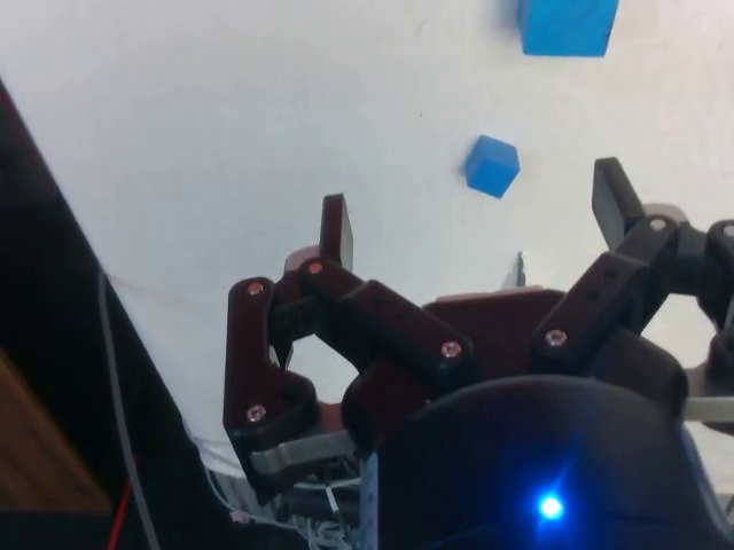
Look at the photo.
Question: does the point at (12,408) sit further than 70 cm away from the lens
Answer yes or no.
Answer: yes

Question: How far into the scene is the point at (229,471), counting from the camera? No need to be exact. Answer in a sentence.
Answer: The z-distance from the camera to the point at (229,471) is 90 cm.

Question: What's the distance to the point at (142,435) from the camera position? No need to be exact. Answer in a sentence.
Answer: The distance between the camera and the point at (142,435) comes out to 114 cm.

